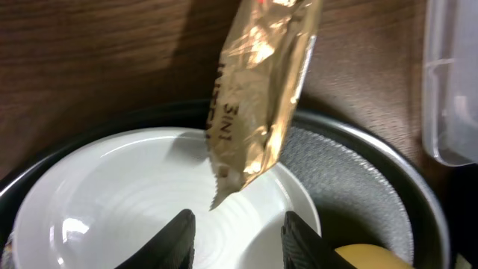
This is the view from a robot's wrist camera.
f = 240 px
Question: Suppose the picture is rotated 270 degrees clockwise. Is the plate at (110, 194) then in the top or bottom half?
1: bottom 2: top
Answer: 1

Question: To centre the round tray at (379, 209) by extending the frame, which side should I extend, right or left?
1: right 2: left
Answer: 1

